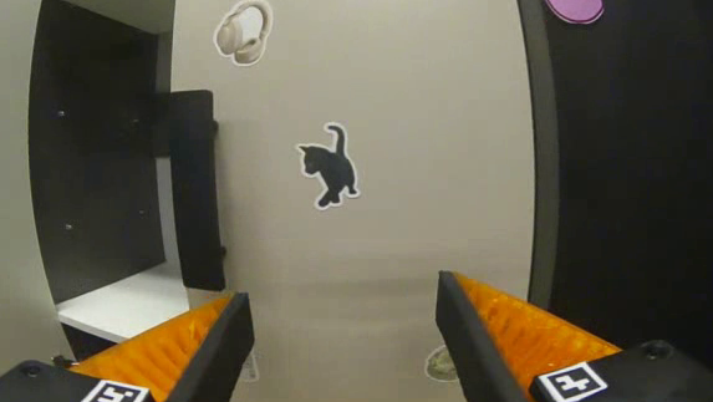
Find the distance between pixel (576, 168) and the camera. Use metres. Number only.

0.658

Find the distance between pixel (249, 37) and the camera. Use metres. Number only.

0.241

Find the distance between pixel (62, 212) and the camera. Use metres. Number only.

0.385

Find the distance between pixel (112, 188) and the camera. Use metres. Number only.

0.482

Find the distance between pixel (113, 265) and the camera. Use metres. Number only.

0.489

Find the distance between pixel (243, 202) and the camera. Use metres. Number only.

0.265

